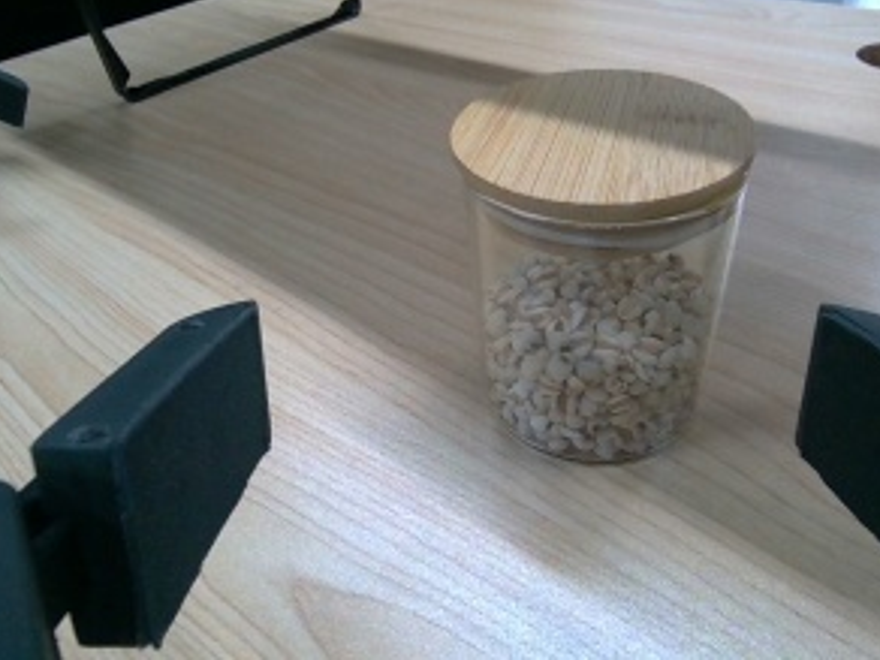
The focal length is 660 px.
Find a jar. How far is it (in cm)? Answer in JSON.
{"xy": [601, 275], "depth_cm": 13.5}
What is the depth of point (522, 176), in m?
0.13
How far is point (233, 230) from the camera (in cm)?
28.0
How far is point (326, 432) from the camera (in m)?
0.19
